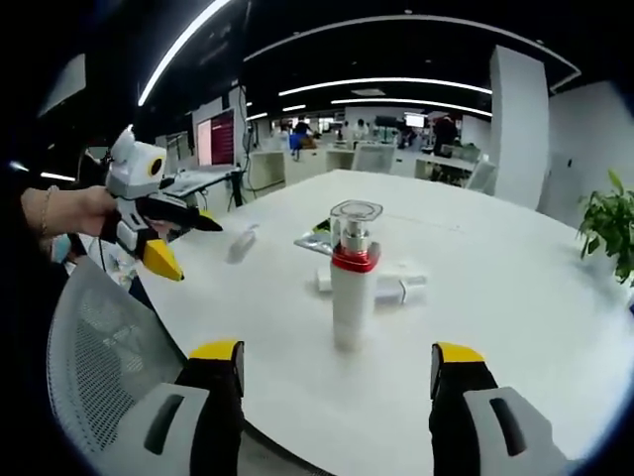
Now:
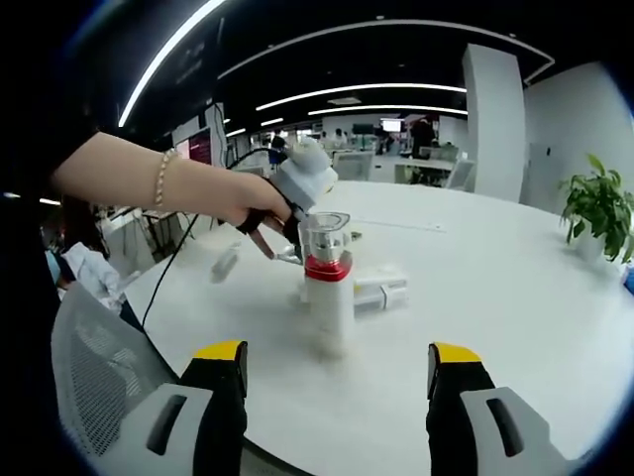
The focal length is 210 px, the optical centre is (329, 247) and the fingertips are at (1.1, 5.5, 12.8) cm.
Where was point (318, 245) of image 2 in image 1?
[349, 234]
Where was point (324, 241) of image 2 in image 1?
[355, 230]
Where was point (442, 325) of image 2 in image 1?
[455, 325]
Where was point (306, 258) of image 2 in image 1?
[334, 246]
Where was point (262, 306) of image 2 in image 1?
[278, 291]
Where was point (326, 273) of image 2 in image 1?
[354, 263]
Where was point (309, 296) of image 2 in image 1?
[333, 284]
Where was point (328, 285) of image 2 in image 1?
[354, 275]
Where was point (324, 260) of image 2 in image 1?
[353, 249]
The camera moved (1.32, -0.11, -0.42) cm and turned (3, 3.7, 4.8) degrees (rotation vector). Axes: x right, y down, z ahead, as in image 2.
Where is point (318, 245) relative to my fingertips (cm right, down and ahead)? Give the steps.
Same point in image 1: (349, 234)
Lens distortion: small
With the camera's turn undone = (349, 234) rotated by (-3, -3.7, -4.8) degrees = (335, 244)
Disparity in x = 335 - 318 = 17 px
Pixels from centre = 335 - 329 = 6 px
Depth = (focal length * move right - pixels from centre * move ahead) / disparity = (210 * 1.32 - 6 * (-0.42)) / 17 = (277.2 - (-2.52)) / 17 = 279.72 / 17 = 16.5 cm
Right of the camera = (x - centre x) * depth / focal length = (318 - 329) * 16.5 / 210 = -0.9 cm
Down from the camera = (y - centre y) * depth / focal length = (245 - 247) * 16.5 / 210 = -0.2 cm
From the fingertips = (right, down, depth) - fingertips = (-0.9, -0.2, 16.5) - (1.1, 5.5, 12.8) = (-2.0, -5.7, 3.7) cm
Would the fingertips close on that exact spot? no
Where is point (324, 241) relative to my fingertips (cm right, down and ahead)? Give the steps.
Same point in image 1: (355, 230)
Lens distortion: small
With the camera's turn undone = (355, 230) rotated by (-3, -3.7, -4.8) degrees = (340, 240)
Disparity in x = 340 - 324 = 16 px
Pixels from centre = 340 - 329 = 11 px
Depth = (focal length * move right - pixels from centre * move ahead) / disparity = (210 * 1.32 - 11 * (-0.42)) / 16 = (277.2 - (-4.62)) / 16 = 281.82 / 16 = 17.6 cm
Right of the camera = (x - centre x) * depth / focal length = (324 - 329) * 17.6 / 210 = -0.4 cm
Down from the camera = (y - centre y) * depth / focal length = (241 - 247) * 17.6 / 210 = -0.5 cm
From the fingertips = (right, down, depth) - fingertips = (-0.4, -0.5, 17.6) - (1.1, 5.5, 12.8) = (-1.5, -6.0, 4.8) cm
Would the fingertips close on that exact spot? no
